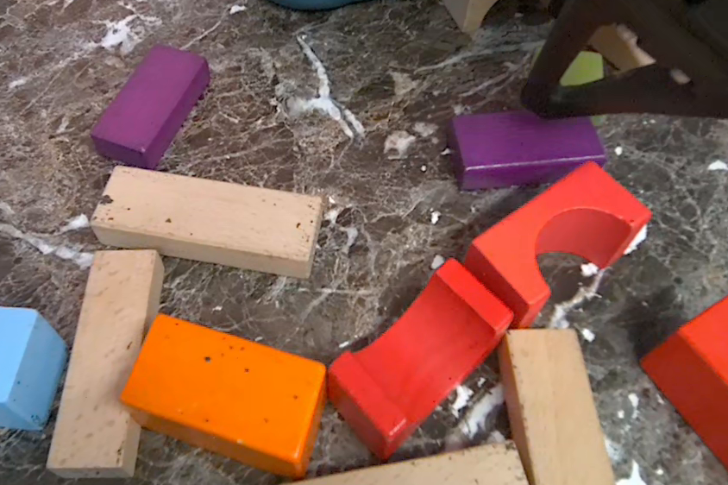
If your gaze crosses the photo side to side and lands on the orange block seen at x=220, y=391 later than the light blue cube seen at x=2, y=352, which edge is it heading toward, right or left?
right
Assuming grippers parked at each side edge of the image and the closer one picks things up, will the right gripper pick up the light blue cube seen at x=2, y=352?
no
